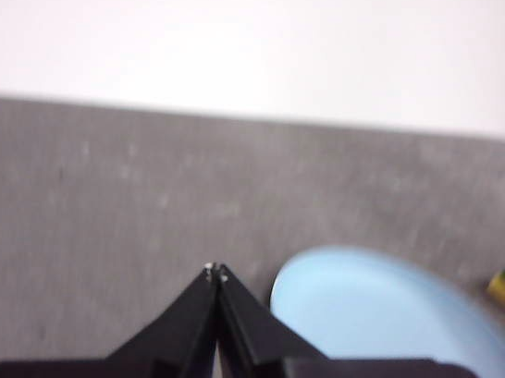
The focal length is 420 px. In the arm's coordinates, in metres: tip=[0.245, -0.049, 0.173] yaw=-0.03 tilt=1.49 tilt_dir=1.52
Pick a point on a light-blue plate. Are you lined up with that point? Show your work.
Light-blue plate: at (360, 303)
Spot straight below the gripper: below the picture
Error right in the picture ~ 0.156 m
Error up in the picture ~ 0.190 m
Picture right, in the arm's axes = (cos(yaw), sin(yaw)) = (cos(-0.03), sin(-0.03)) = (1.000, -0.030)
Picture up, in the arm's axes = (-sin(yaw), cos(yaw)) = (0.030, 1.000)
Move = error right * picture right + error up * picture up = 0.156 * (1.000, -0.030) + 0.190 * (0.030, 1.000) = (0.162, 0.185) m
Goal = tip + move = (0.245, -0.049) + (0.162, 0.185) = (0.407, 0.136) m
Length of the move = sqrt(0.162**2 + 0.185**2) = 0.246 m
Lined up (within 0.02 m)? 0.246 >= 0.02, so no
